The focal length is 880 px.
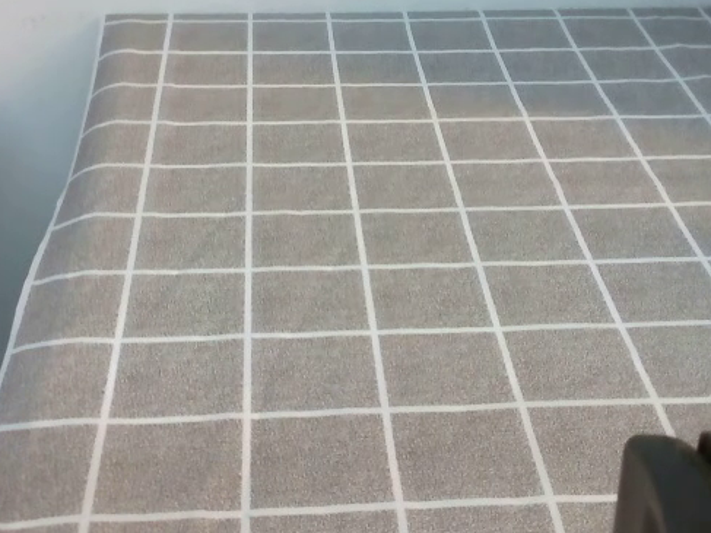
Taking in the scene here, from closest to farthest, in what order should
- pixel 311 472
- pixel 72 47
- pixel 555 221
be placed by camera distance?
pixel 311 472, pixel 555 221, pixel 72 47

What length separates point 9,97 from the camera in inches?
23.98

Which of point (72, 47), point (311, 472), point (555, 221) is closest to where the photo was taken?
point (311, 472)

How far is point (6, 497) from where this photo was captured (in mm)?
295

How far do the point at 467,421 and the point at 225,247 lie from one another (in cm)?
14.4

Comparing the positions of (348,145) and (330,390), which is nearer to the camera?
(330,390)

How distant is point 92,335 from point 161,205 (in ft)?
0.301

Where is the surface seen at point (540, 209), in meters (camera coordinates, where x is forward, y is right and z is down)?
(0.429, 0.090, -0.028)

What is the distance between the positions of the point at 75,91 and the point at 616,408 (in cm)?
43.9

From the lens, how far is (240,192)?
43.7cm

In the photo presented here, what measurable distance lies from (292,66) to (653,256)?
24.9 centimetres

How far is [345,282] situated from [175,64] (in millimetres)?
225

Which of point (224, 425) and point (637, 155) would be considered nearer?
point (224, 425)

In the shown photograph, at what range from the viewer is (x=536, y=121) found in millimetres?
493

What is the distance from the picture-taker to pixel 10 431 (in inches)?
12.47

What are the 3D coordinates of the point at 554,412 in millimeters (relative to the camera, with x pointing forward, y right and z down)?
(329, 74, 54)

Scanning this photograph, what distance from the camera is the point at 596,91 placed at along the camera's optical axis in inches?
20.47

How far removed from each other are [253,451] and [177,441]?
2.8 cm

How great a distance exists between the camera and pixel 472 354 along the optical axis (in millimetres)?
353

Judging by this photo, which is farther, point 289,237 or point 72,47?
point 72,47

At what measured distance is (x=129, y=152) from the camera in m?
0.461

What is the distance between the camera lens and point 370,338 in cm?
35.8

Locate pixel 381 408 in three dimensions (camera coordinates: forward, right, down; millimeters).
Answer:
(329, 10, 53)
